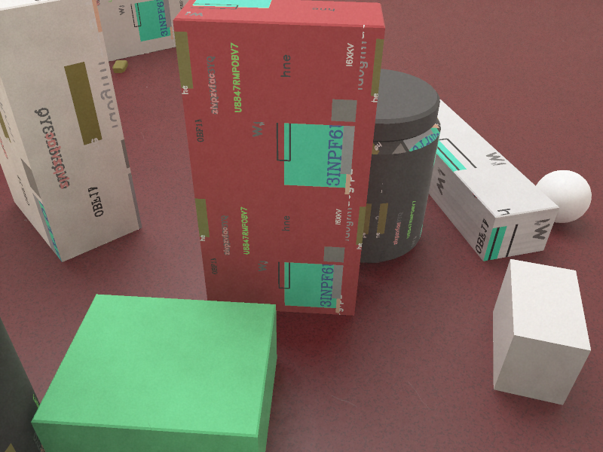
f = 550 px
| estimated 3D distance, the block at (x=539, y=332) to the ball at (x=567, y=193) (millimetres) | 161 |
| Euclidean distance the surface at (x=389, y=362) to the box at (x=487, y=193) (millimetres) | 145 |
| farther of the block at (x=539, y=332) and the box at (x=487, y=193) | box |
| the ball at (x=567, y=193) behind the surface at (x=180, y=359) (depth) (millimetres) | 140 |
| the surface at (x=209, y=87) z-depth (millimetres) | 254 |
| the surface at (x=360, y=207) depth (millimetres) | 290 |
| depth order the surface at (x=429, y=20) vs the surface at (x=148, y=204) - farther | surface at (x=429, y=20) |
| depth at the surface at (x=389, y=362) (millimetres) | 312 |
